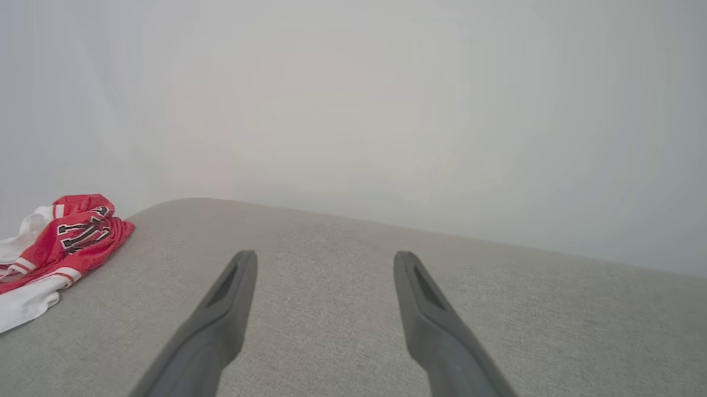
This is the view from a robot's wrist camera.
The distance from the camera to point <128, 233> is 19 inches.
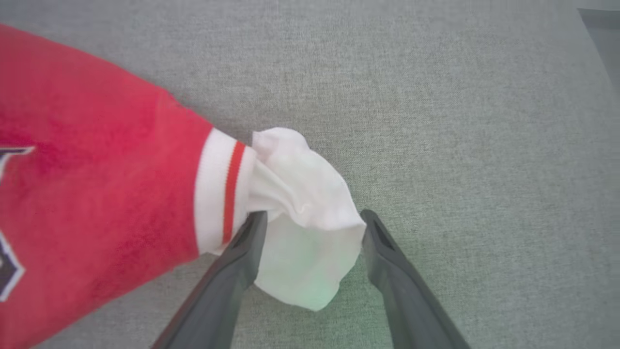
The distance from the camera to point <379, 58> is 6 inches.
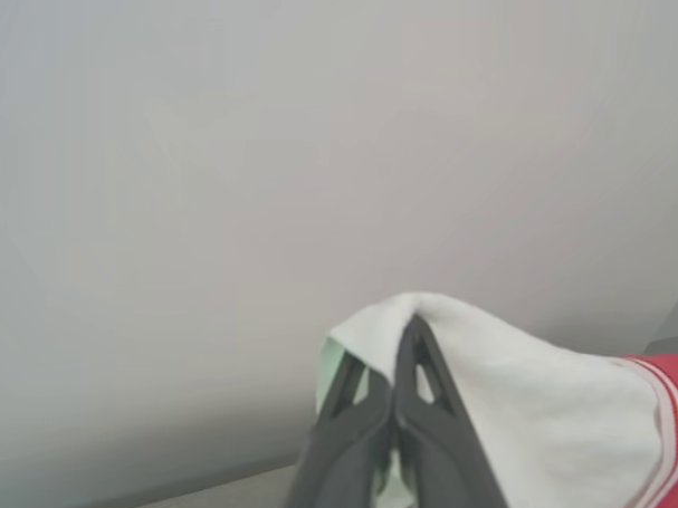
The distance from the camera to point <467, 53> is 16 inches.
